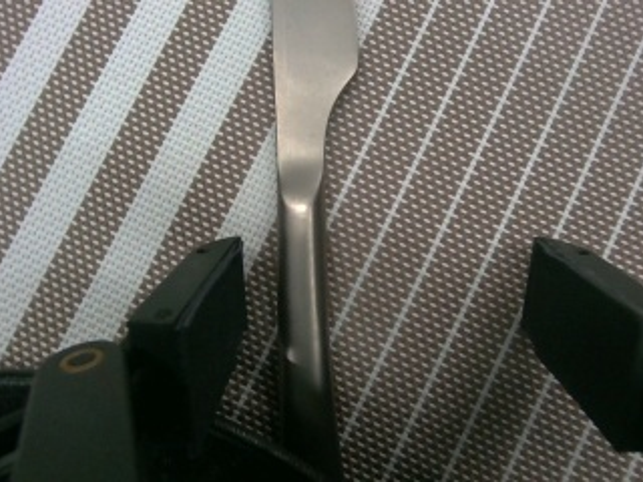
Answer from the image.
Query: Give the pixel coordinates of a plain silver metal table knife.
Result: 308,201
Query: Please tell me the depth of point 316,282 as seen from the camera. A rough figure will do.
Result: 10 centimetres
